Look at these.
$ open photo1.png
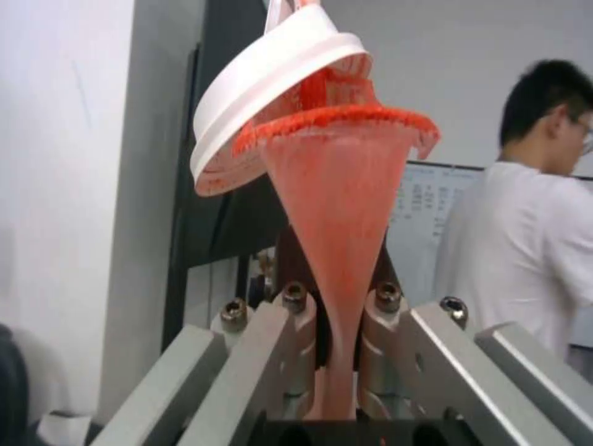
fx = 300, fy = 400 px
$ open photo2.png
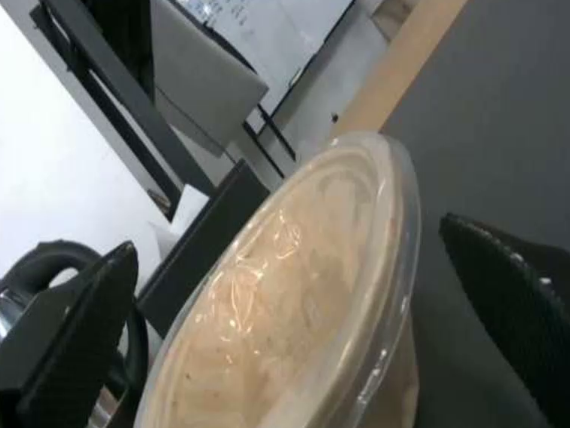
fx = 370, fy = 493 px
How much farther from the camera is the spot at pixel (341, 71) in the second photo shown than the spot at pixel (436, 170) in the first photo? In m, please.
0.76 m
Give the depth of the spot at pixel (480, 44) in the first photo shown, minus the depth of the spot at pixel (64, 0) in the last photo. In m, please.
1.90 m
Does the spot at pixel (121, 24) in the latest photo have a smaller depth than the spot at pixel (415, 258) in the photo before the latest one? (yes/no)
yes
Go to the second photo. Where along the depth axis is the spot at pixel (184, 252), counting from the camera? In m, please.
about 0.50 m
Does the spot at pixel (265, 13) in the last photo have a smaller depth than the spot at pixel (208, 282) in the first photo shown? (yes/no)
no
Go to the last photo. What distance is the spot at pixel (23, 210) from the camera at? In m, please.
about 0.54 m
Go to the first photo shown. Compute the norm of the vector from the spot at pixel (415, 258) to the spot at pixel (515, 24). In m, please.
about 1.84 m
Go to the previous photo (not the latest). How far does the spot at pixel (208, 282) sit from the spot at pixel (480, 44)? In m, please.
about 2.84 m
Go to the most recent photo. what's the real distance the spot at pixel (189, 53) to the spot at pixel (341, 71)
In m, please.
about 1.66 m
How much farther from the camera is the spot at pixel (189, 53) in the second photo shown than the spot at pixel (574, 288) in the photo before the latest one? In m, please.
1.01 m
